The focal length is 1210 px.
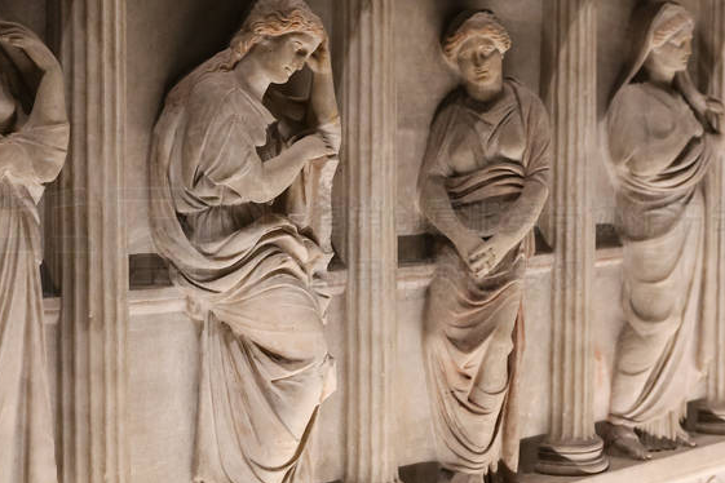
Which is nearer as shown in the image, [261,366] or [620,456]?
[261,366]

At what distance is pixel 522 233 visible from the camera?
224 inches

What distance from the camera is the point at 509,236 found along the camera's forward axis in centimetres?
564

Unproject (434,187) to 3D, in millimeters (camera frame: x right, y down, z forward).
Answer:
(335, -249, 5638)

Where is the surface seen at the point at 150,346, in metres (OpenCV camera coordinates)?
(-0.83, 0.41, 4.69)

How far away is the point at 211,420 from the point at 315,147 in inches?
46.4

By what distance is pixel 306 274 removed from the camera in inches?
194

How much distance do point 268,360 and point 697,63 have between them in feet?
11.5

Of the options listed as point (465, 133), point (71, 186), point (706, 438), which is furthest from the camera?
point (706, 438)

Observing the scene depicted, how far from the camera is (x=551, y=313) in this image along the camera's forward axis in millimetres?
6199

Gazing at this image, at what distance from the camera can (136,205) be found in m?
4.64

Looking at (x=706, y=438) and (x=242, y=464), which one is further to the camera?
(x=706, y=438)

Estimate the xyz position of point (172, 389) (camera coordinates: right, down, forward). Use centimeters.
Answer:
(-75, 59, 477)

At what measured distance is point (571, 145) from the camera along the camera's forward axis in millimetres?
6147

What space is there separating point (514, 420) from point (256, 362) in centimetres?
161

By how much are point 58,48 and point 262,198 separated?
0.98 metres

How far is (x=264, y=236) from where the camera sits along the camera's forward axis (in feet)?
15.7

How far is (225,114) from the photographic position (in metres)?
4.66

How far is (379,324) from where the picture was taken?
17.4 feet

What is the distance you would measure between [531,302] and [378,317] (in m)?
1.14

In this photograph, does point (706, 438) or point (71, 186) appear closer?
point (71, 186)

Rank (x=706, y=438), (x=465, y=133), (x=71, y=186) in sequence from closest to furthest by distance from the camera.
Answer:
(x=71, y=186) < (x=465, y=133) < (x=706, y=438)

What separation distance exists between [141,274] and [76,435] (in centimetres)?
67
